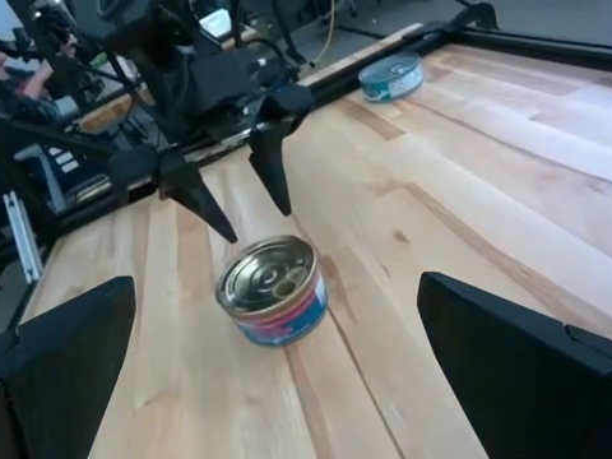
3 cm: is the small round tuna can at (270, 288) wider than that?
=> Yes
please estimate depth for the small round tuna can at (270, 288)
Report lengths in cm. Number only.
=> 31.4
